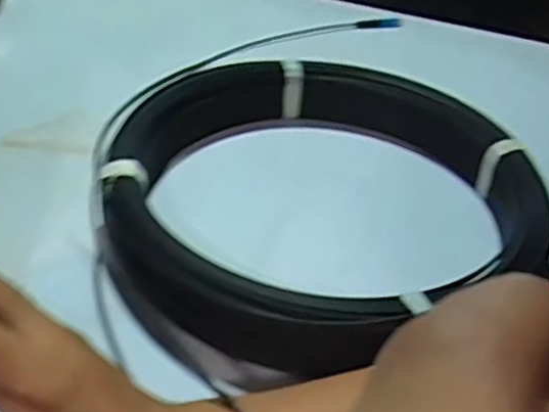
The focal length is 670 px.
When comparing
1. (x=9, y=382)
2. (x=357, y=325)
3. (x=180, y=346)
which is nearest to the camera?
(x=9, y=382)

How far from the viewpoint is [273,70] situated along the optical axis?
1.819 ft

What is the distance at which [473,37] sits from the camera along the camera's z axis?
2.473 feet

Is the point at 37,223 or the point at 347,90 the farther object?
the point at 347,90

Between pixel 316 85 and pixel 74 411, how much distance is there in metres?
0.386

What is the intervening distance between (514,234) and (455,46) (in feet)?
1.210

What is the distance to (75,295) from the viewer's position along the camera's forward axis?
0.412m

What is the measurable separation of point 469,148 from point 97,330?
31.8 cm

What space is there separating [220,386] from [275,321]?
53 mm

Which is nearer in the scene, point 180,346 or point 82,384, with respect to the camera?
point 82,384

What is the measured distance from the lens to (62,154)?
1.698 ft

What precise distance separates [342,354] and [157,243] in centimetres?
12.1

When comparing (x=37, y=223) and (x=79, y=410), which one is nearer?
(x=79, y=410)

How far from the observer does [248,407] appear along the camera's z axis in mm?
301

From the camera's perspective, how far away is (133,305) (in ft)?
1.329

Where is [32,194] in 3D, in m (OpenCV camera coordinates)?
(-0.176, -0.008, 0.483)

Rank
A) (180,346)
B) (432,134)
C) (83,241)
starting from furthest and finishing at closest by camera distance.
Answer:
(432,134)
(83,241)
(180,346)

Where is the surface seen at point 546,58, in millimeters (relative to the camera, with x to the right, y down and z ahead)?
(290, -157, 728)

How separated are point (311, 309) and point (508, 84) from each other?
0.488m

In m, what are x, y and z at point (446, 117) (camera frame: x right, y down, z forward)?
(0.135, -0.070, 0.534)

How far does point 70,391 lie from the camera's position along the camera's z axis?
0.246 metres

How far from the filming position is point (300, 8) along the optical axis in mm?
826

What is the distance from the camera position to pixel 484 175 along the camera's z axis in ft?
1.684
